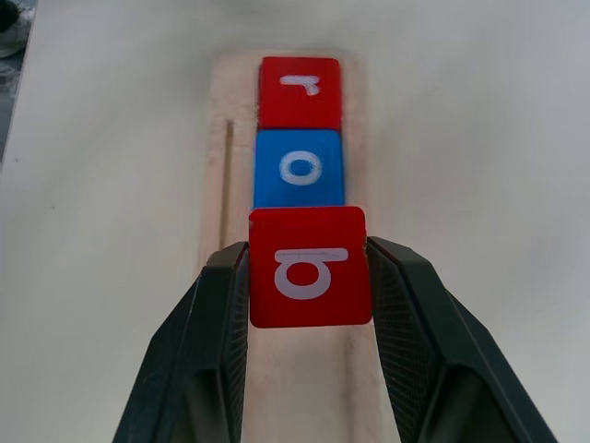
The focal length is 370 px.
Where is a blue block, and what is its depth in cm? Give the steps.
Position in the image: (298, 161)
Edges: (255, 168), (342, 168)
Size in pixels = 342 - 255 = 87 px
Physical size ≈ 3.0 cm
Depth = focal length × physical size / size in pixels = 370 × 3.0 / 87 = 12.8 cm
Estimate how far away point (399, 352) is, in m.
0.072
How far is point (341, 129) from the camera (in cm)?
13.5
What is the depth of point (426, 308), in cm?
6.5
